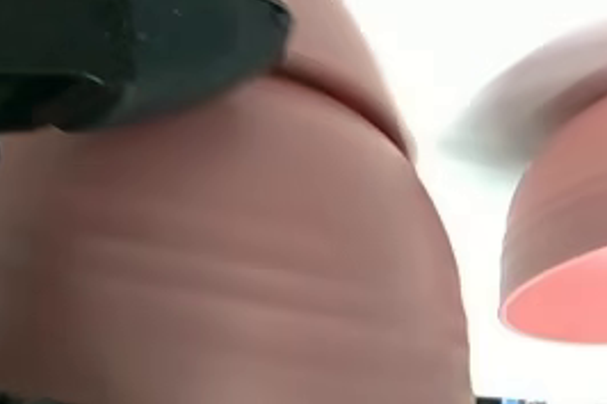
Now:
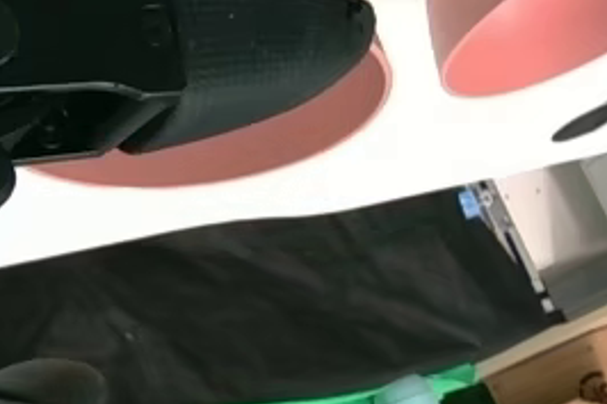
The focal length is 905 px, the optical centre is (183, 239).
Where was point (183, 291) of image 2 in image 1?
out of view
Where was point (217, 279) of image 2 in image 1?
out of view
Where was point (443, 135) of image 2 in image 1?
[497, 344]
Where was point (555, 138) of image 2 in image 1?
out of view
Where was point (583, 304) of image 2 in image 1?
out of view
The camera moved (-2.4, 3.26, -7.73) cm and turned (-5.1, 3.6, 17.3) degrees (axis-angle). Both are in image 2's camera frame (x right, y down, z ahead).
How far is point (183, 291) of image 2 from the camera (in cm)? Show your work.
In image 1: out of view, so can't triangulate
Depth by eye ≈ 93.1 cm
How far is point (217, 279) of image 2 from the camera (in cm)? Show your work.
In image 1: out of view, so can't triangulate
Depth by eye ≈ 94.3 cm
